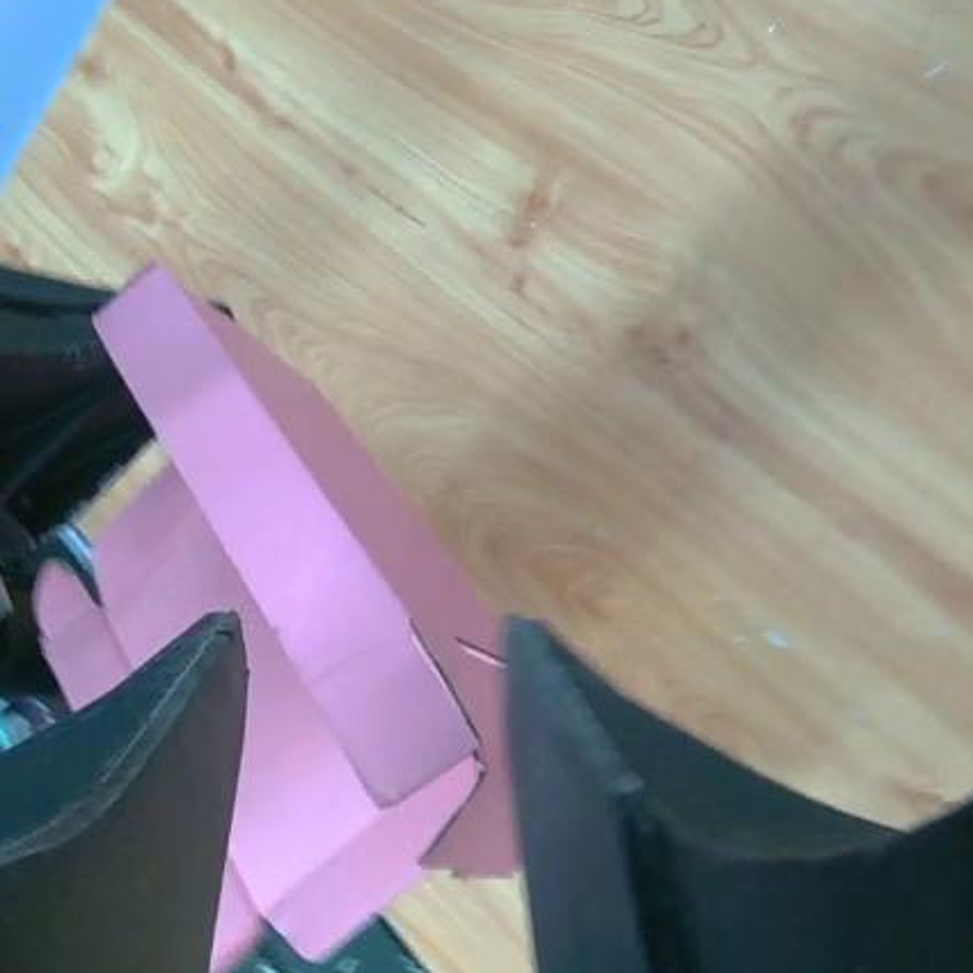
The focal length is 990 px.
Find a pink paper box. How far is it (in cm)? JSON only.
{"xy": [273, 532], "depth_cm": 19.9}
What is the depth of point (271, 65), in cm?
51.8
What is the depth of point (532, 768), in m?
0.118
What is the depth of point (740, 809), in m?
0.075
